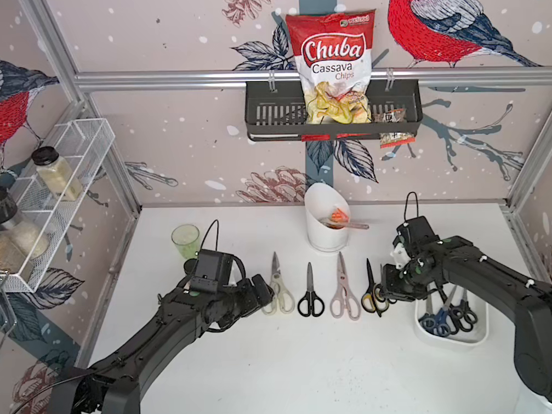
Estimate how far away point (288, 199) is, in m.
1.266
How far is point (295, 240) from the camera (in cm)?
113.9
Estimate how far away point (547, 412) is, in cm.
54.7
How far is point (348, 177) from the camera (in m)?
1.227
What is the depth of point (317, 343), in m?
0.945
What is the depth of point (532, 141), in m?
1.127
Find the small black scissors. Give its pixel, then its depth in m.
(312, 305), 1.002 m
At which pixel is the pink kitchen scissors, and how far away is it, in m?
(345, 305), 1.003 m
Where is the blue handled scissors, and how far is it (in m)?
(436, 323), 0.948 m
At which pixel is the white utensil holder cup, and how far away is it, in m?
(328, 215), 1.111 m
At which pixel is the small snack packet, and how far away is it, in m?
(388, 140), 0.910 m
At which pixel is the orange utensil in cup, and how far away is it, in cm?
(339, 220), 108.6 cm
